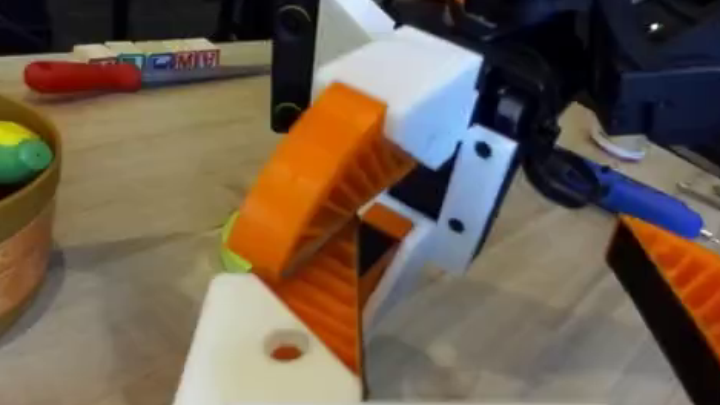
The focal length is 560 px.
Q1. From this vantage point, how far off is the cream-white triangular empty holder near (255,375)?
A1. Roughly 4.1in.

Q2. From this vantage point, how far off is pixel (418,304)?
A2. Roughly 16.8in.

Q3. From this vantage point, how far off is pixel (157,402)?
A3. Roughly 11.9in.

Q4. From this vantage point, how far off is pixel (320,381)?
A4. Roughly 4.1in.

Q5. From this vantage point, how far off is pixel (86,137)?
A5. Roughly 19.1in.

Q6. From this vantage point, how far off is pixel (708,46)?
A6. Roughly 9.3in.

